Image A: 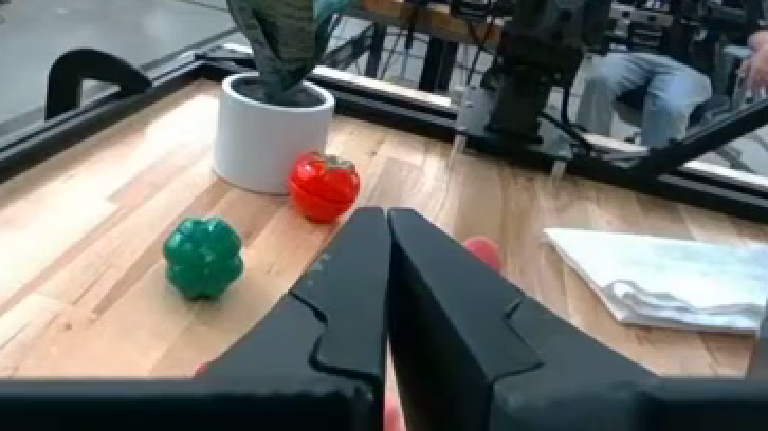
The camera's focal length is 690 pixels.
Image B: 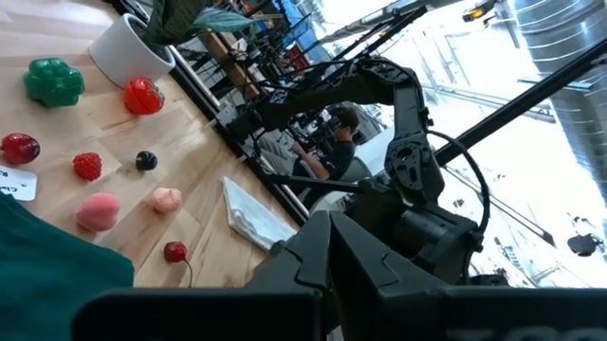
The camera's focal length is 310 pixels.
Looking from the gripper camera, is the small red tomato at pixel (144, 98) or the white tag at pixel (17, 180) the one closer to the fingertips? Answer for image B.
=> white tag
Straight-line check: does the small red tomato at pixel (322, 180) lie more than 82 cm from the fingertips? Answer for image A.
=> no
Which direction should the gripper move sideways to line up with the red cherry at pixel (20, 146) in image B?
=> left
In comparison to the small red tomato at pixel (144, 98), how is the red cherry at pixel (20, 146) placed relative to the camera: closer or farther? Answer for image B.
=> closer
